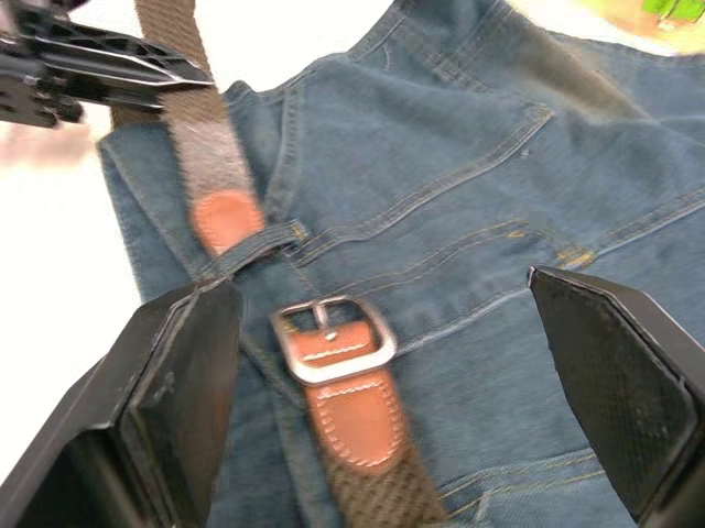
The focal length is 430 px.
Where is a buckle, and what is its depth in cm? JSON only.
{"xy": [310, 374], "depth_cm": 16.2}
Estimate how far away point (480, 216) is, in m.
0.226
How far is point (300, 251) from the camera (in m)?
0.210
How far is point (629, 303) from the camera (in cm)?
7.1
